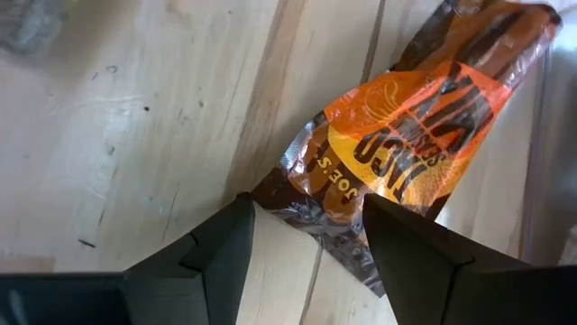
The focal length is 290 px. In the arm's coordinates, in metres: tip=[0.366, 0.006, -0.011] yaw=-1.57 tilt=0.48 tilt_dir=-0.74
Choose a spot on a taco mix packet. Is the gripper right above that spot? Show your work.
Taco mix packet: at (389, 143)
Going straight down, the gripper lands at: (315, 211)
Offset right in the picture ≈ 0.017 m
Offset up in the picture ≈ 0.024 m
Picture right, in the arm's axes = (cos(yaw), sin(yaw)) = (cos(-1.57), sin(-1.57)) = (0.001, -1.000)
Picture up, in the arm's axes = (-sin(yaw), cos(yaw)) = (1.000, 0.001)
Move = offset right · picture right + offset up · picture up = 0.017 · (0.001, -1.000) + 0.024 · (1.000, 0.001) = (0.024, -0.017) m
Target = tip + move = (0.366, 0.006) + (0.024, -0.017) = (0.390, -0.011) m
Length of the move = √(0.024² + (-0.017)²) = 0.029 m
Lined up (within 0.02 m)? 0.029 ≥ 0.02, so no
